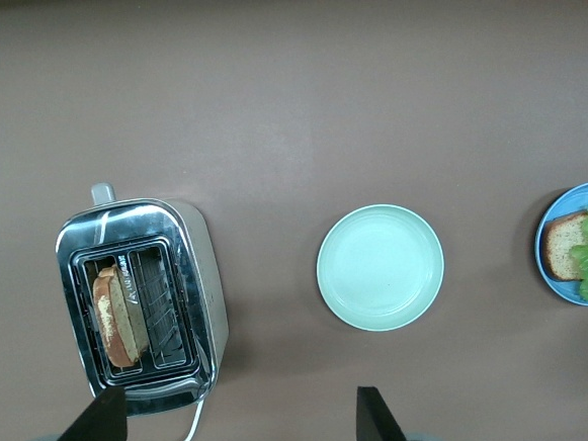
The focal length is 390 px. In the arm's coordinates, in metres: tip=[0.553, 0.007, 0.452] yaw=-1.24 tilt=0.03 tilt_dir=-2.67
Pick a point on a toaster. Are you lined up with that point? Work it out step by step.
Toaster: pixel (197, 293)
Spot straight below the gripper: (259, 251)
Offset right in the picture ≈ -0.067 m
Offset up in the picture ≈ -0.023 m
Picture right, in the arm's axes = (cos(yaw), sin(yaw)) = (cos(-1.24), sin(-1.24)) = (0.325, -0.946)
Picture up, in the arm's axes = (-sin(yaw), cos(yaw)) = (0.946, 0.325)
Move = offset right × picture right + offset up × picture up = -0.067 × (0.325, -0.946) + (-0.023) × (0.946, 0.325) = (-0.044, 0.056) m
Goal = tip + move = (0.553, 0.007) + (-0.044, 0.056) = (0.509, 0.063) m
Length of the move = √((-0.044)² + 0.056²) = 0.071 m
Lined up (within 0.02 m)? 0.071 ≥ 0.02, so no
